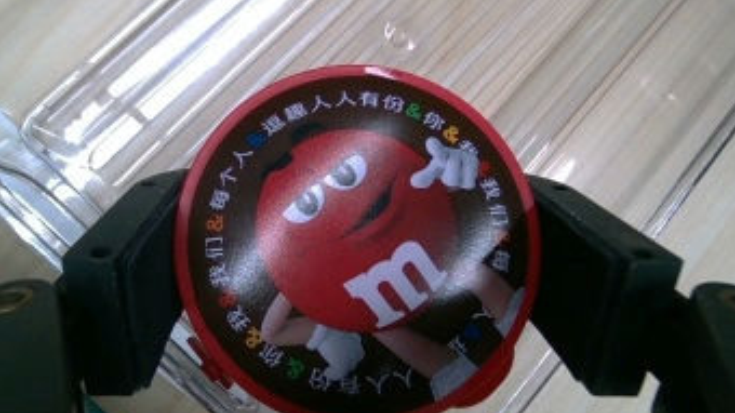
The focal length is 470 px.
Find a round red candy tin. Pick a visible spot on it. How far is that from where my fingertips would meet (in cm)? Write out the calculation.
Where the fingertips would meet: pixel (359, 211), depth ≈ 11.2 cm
Round red candy tin: pixel (357, 245), depth ≈ 7.1 cm
Ahead = object depth - fingertip depth = 7.1 - 11.2 = -4.1 cm
Right of the fingertips ≈ -0.4 cm
Down from the fingertips ≈ 0.4 cm
Straight-line distance = √(ahead² + right² + down²) = √((-4.1)² + (-0.4)² + 0.4²) = 4.1 cm
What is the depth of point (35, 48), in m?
0.172
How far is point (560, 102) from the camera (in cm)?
19.4
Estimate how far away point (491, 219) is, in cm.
7.4
